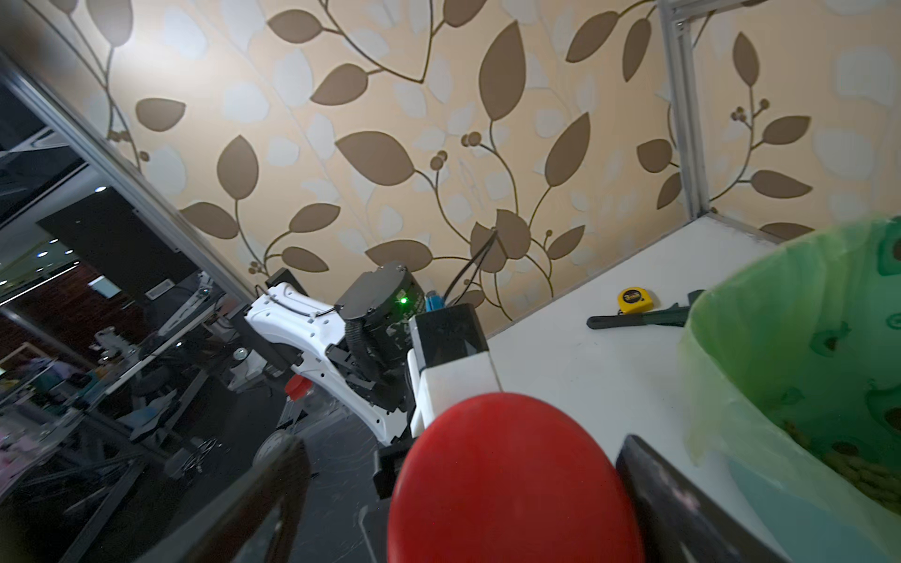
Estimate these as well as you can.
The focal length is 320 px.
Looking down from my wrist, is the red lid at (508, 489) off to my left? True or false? false
